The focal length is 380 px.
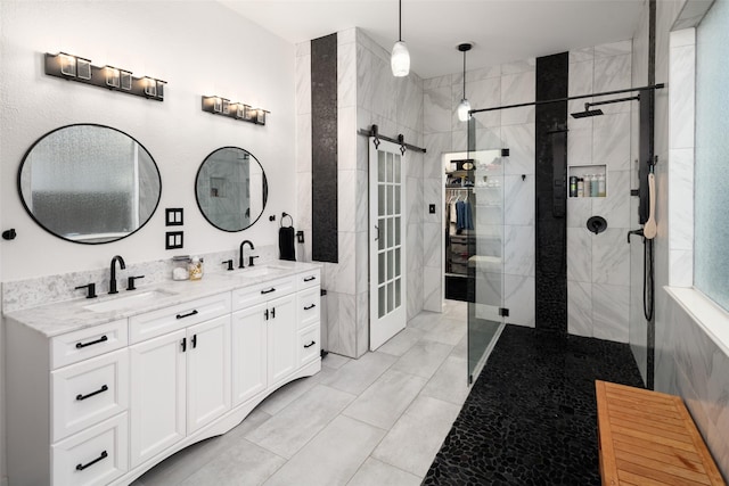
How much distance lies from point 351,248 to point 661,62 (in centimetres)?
262

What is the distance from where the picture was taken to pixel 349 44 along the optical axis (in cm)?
345

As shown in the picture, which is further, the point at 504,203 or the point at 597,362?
the point at 504,203

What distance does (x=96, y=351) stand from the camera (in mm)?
1750

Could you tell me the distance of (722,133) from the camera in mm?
1595

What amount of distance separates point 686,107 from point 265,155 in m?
3.01

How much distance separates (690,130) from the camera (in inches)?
79.3

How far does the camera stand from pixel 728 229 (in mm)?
1510

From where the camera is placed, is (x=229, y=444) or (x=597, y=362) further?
(x=597, y=362)

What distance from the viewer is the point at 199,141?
288 cm

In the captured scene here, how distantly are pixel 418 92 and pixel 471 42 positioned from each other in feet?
3.62

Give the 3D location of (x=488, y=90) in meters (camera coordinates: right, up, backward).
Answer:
(1.50, 1.85, -4.56)

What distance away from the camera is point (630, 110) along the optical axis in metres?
3.79

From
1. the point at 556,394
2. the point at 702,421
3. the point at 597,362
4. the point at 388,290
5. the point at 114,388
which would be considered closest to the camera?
the point at 702,421

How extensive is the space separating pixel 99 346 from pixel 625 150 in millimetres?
4665

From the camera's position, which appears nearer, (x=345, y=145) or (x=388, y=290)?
(x=345, y=145)

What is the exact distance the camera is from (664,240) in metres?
2.22

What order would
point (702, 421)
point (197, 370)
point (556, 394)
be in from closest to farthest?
point (702, 421) < point (197, 370) < point (556, 394)

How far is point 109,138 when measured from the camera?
2309 millimetres

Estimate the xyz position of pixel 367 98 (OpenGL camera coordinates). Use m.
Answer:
(0.03, 1.40, -3.64)

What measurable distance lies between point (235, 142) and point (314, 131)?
825 millimetres

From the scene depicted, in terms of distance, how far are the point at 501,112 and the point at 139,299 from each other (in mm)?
4190

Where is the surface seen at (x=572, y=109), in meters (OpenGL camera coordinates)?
(2.26, 1.45, -4.09)
